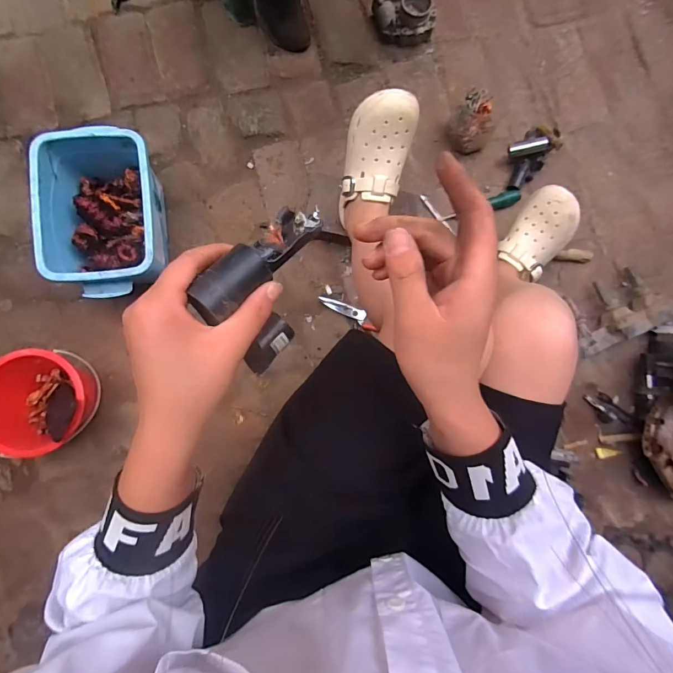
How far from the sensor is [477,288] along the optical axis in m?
0.225

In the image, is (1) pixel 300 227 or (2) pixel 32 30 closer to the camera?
(1) pixel 300 227

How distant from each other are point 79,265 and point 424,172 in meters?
0.730

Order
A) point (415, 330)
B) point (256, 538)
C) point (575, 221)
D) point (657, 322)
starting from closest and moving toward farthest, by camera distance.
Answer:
point (415, 330) → point (256, 538) → point (575, 221) → point (657, 322)

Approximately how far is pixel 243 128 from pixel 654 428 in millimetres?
1044

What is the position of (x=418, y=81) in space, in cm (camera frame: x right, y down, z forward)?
(18.3, -57.5, 87.5)

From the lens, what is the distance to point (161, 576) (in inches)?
11.41

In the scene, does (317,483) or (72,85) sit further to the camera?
(72,85)

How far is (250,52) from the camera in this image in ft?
2.827

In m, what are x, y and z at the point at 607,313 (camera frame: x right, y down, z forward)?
(0.556, -0.047, 0.801)

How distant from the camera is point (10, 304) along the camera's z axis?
2.670 ft

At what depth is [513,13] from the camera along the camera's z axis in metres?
0.888

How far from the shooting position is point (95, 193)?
775mm

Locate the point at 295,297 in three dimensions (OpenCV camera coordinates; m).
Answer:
(-0.089, -0.084, 0.842)

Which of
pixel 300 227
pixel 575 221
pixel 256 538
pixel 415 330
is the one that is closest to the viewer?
pixel 415 330

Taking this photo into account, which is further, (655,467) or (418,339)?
(655,467)

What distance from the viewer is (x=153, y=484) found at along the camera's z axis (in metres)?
0.258

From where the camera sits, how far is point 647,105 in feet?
2.845

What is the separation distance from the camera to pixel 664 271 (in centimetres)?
87.5

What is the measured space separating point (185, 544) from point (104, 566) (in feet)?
0.186

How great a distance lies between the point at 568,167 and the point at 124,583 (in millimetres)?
1038

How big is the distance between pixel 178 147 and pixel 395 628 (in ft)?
3.047

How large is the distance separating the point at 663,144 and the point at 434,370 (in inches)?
40.15
